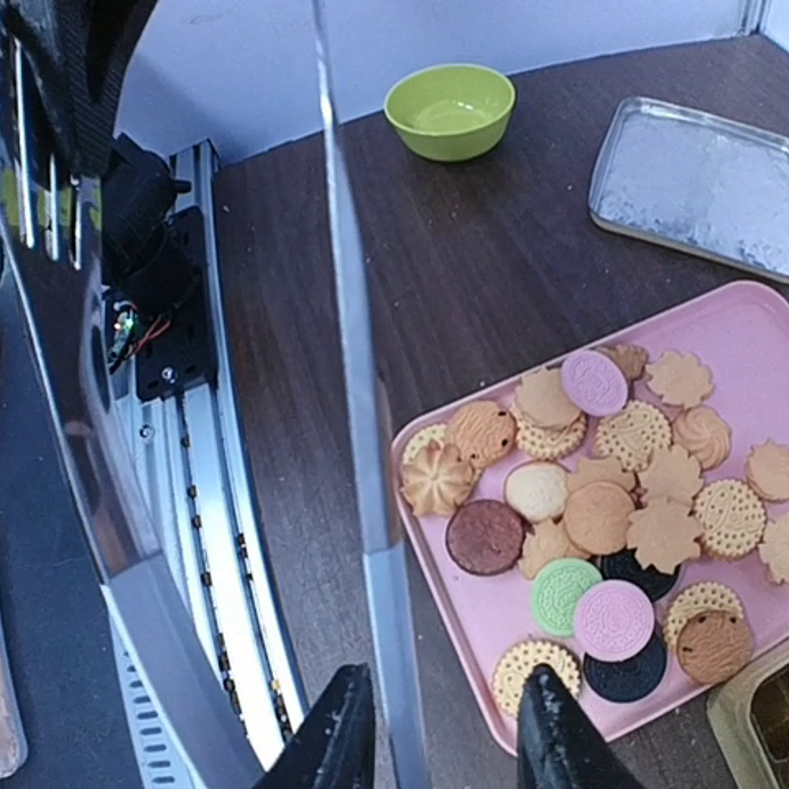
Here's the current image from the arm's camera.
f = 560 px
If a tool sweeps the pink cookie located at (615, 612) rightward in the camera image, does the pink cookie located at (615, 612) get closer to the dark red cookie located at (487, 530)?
no
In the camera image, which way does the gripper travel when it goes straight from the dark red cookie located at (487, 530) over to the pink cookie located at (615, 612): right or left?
right
